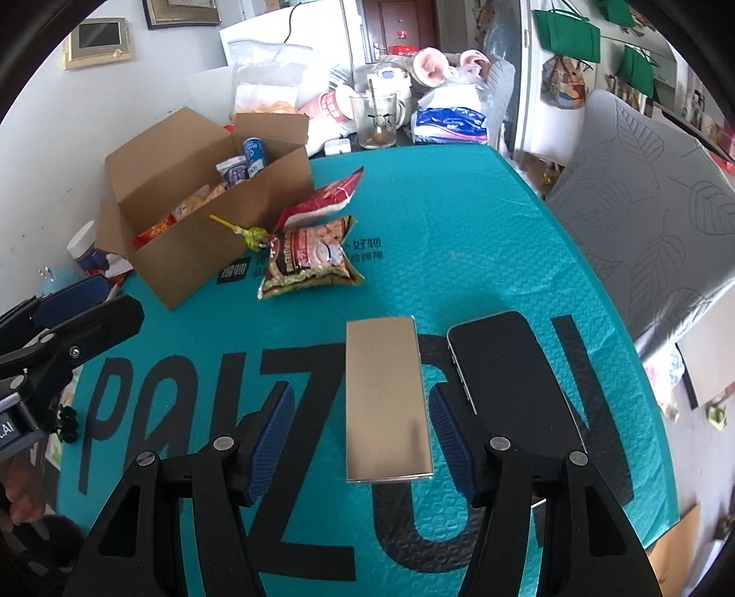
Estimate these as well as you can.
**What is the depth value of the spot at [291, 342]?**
The spot at [291, 342] has a depth from the camera of 226 mm.

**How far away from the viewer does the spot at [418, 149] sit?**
The camera is separated from the spot at [418, 149] by 409 mm.

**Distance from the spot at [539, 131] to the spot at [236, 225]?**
Measured point to point, the spot at [236, 225] and the spot at [539, 131] are 2159 mm apart.

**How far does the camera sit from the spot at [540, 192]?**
The z-distance from the camera to the spot at [540, 192] is 1445 mm.

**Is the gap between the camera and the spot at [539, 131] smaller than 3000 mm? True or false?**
true

